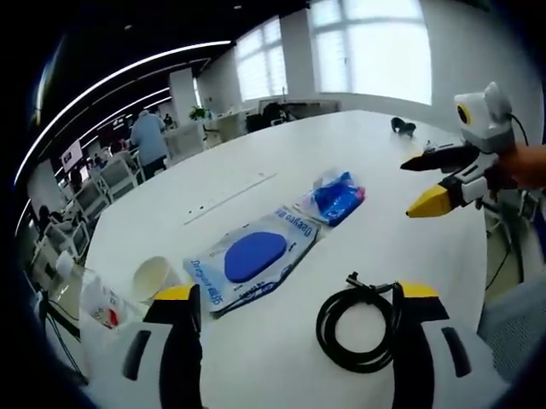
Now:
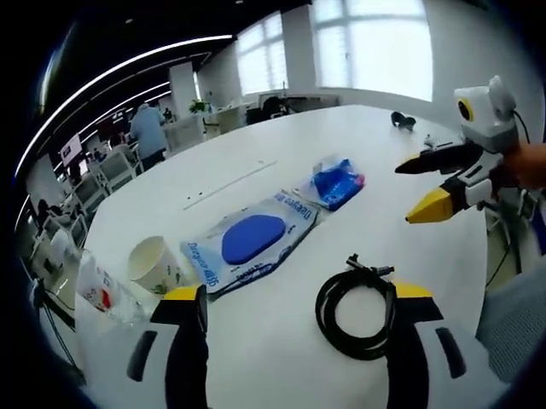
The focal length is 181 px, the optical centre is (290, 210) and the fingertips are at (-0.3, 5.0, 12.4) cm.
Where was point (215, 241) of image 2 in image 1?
[218, 259]
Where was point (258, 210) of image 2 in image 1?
[260, 227]
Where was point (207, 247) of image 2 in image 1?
[210, 265]
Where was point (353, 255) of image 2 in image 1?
[353, 273]
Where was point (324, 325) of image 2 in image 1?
[325, 341]
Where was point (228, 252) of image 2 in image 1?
[230, 270]
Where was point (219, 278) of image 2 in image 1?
[223, 296]
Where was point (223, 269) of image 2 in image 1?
[227, 288]
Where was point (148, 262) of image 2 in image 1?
[153, 283]
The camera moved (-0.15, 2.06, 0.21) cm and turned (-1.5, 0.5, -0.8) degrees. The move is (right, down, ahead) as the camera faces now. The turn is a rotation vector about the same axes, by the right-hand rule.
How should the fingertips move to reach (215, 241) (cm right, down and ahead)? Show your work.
Same point in image 1: (218, 259)
Lens distortion: too large to triangulate
Depth by eye ≈ 27.1 cm
Right of the camera ≈ -12.2 cm
Down from the camera ≈ 5.1 cm
Offset = (right, down, depth) - fingertips = (-12.2, 5.1, 27.1) - (-0.3, 5.0, 12.4) = (-11.9, 0.1, 14.7) cm
Would the fingertips close on that exact spot? no
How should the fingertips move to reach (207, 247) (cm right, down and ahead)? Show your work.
Same point in image 1: (210, 265)
Lens distortion: too large to triangulate
Depth by eye ≈ 26.0 cm
Right of the camera ≈ -13.1 cm
Down from the camera ≈ 5.9 cm
Offset = (right, down, depth) - fingertips = (-13.1, 5.9, 26.0) - (-0.3, 5.0, 12.4) = (-12.8, 0.9, 13.6) cm
Would the fingertips close on that exact spot? no
